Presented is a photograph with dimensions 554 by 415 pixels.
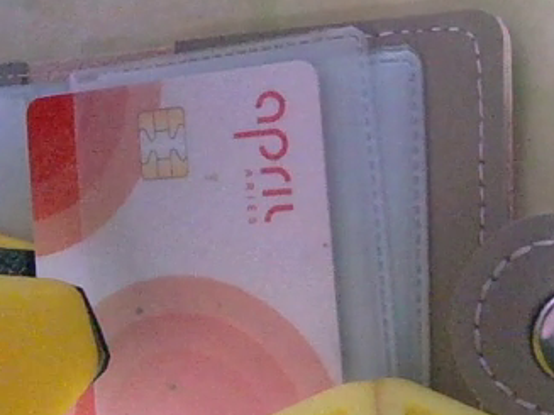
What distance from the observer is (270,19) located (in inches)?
4.44

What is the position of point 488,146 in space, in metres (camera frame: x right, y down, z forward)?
(0.029, -0.008, 0.086)

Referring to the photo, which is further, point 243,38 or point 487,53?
point 243,38

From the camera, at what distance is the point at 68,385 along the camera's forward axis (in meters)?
0.10

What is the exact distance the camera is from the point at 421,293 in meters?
0.09

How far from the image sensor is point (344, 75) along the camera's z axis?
0.304 ft

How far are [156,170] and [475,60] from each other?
0.05 metres

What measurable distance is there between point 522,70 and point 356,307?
0.04 meters

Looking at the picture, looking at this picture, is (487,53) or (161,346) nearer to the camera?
(487,53)

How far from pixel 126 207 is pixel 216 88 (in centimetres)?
2.4

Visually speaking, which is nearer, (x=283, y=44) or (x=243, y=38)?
(x=283, y=44)

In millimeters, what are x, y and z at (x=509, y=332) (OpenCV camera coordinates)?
(31, 17, 87)

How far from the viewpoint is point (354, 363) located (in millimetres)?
95

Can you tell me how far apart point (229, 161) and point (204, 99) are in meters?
0.01

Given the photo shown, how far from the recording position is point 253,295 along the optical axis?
0.329 feet

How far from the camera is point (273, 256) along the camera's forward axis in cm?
9.8

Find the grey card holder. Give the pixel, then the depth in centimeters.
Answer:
(466, 148), 8.8 centimeters

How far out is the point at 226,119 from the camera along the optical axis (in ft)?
0.32
